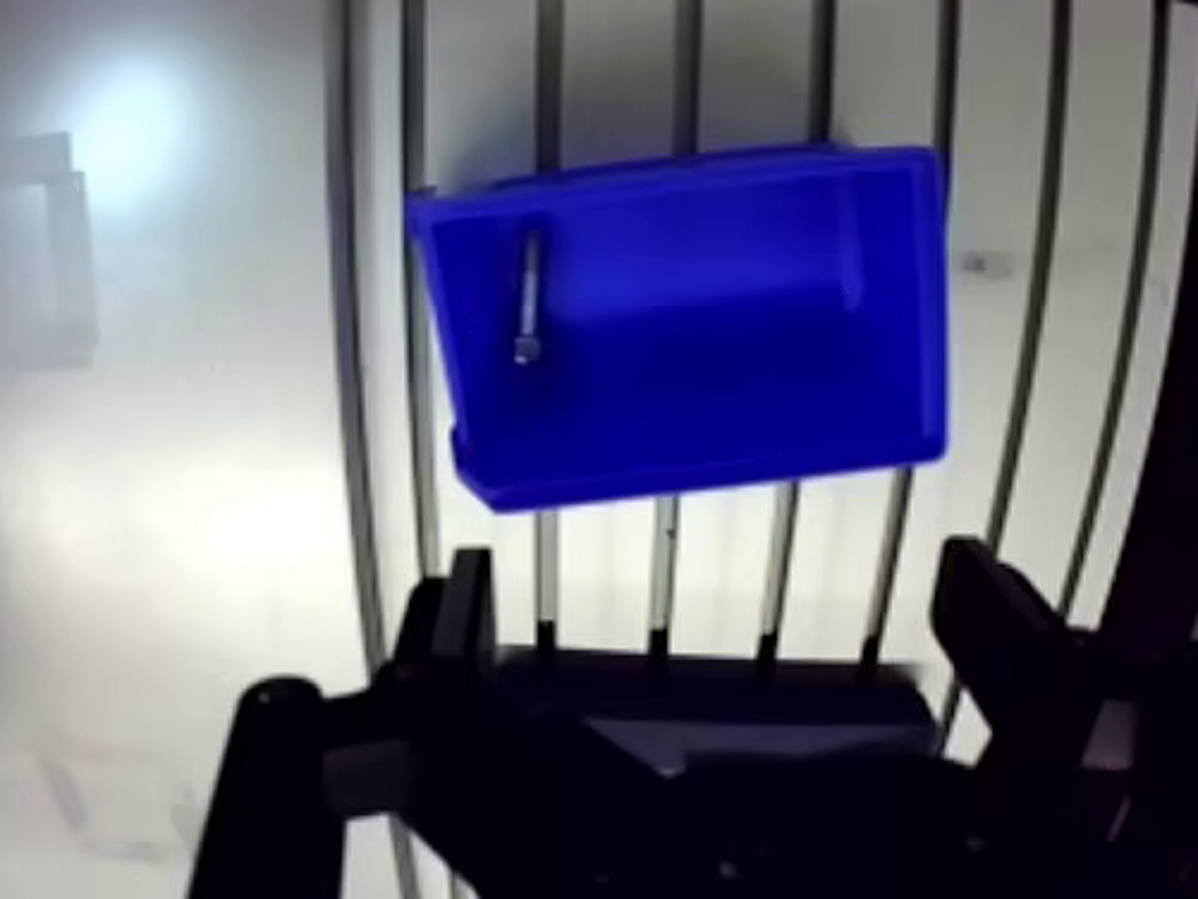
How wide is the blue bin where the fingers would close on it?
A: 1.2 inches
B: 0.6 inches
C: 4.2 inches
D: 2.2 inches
C
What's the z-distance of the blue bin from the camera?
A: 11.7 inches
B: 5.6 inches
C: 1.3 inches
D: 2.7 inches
A
